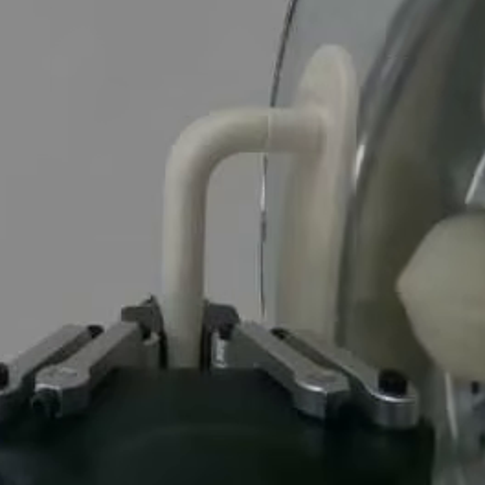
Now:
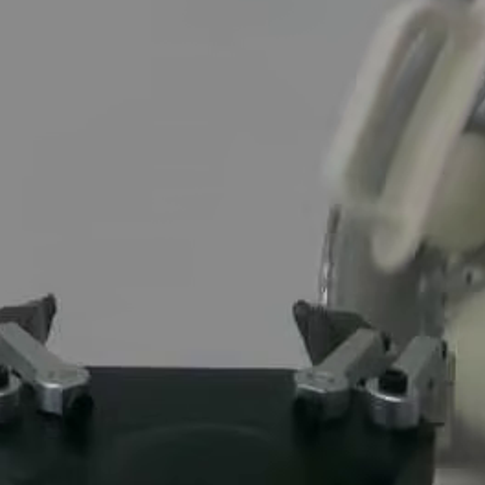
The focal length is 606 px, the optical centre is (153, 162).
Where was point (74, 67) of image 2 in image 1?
out of view
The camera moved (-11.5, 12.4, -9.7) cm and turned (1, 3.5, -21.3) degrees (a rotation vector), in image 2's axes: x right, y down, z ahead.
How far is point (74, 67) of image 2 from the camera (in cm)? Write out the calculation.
Match in image 1: out of view, so can't triangulate
Depth ≈ 61.7 cm
